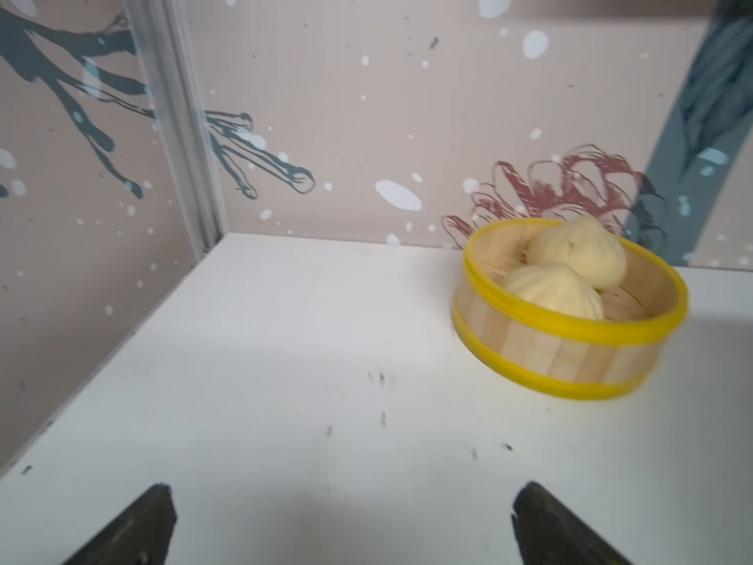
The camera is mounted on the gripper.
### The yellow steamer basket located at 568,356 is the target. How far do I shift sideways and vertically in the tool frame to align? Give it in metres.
right by 0.160 m, then down by 0.055 m

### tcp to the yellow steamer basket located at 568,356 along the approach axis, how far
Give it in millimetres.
140 mm

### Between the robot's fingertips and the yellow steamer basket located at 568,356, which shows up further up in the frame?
the yellow steamer basket located at 568,356

